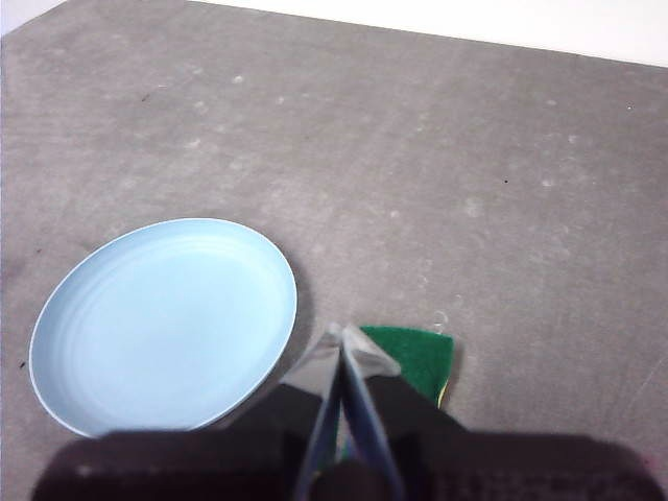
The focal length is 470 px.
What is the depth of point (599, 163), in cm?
48.4
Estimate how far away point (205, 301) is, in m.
0.386
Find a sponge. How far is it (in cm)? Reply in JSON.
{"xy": [416, 358], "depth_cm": 31.7}
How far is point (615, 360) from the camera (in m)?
0.344
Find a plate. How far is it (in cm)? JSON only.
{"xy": [162, 325], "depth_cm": 37.1}
